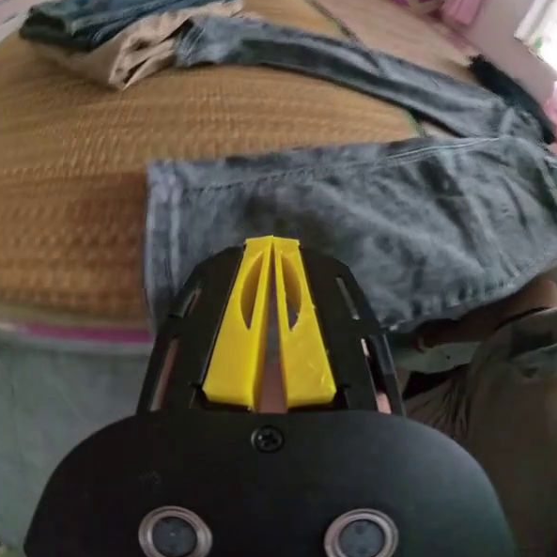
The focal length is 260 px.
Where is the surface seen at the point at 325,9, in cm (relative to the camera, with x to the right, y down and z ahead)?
(17.9, -95.4, 62.8)

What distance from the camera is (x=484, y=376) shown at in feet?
1.049

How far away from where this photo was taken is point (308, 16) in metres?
0.540

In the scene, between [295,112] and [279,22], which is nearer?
[295,112]

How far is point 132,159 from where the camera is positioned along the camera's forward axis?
0.253 m

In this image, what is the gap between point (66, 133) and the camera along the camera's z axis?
0.811ft

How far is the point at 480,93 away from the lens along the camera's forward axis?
57.8 centimetres

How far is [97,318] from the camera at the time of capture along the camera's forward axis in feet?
0.638

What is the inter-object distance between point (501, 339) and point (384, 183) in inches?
12.24

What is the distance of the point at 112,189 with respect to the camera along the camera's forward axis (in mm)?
235

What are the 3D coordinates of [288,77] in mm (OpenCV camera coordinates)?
(19, -340, 369)

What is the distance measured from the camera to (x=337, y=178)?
28.4cm

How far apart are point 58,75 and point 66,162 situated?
27.0 centimetres

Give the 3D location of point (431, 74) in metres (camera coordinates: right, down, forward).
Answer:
(0.444, -0.556, 0.530)

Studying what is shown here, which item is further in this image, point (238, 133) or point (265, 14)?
point (265, 14)

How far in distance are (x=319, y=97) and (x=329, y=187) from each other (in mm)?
213

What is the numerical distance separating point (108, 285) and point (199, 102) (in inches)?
10.71

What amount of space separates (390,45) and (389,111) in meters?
0.507

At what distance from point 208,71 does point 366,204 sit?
333 millimetres

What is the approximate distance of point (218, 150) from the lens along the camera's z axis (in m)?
0.279
